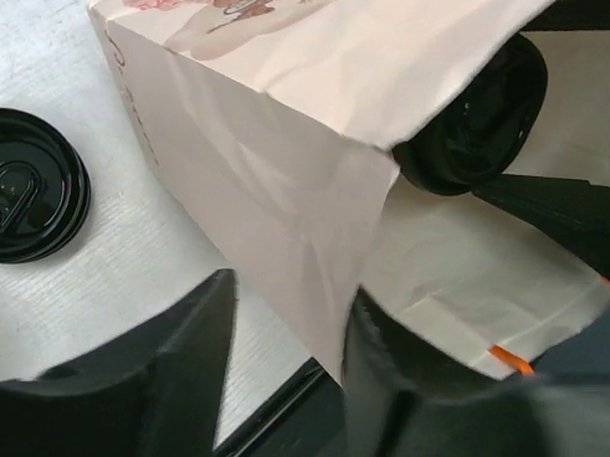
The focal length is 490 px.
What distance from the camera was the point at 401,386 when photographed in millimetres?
67

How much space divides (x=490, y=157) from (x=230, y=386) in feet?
0.789

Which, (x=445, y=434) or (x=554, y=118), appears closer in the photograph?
(x=445, y=434)

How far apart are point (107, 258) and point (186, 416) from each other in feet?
0.889

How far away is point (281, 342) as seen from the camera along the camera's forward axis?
1.220ft

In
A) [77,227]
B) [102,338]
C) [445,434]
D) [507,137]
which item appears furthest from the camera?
[102,338]

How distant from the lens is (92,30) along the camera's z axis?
1.151 feet

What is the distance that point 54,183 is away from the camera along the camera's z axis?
0.980 feet

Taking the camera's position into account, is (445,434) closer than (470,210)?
Yes

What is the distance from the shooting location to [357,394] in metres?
0.094

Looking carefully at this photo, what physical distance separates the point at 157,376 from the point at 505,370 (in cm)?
17.4

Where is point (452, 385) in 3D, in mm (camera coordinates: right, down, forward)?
(21, 22, 69)

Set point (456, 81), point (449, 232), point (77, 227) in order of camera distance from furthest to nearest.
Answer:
point (77, 227)
point (449, 232)
point (456, 81)

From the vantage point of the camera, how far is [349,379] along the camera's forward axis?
0.348 ft

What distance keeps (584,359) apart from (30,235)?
1.628 ft

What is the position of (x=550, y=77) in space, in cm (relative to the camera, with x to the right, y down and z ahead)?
(12.1, -7.4, 23.8)

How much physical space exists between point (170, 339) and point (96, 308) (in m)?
0.268

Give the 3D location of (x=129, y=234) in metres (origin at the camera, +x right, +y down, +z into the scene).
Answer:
(-0.123, 0.004, 0.343)

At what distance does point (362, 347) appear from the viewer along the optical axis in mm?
92

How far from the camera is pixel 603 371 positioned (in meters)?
0.487

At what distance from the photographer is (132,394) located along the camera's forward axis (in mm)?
63

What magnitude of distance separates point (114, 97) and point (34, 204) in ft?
0.333

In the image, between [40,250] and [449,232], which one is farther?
[40,250]
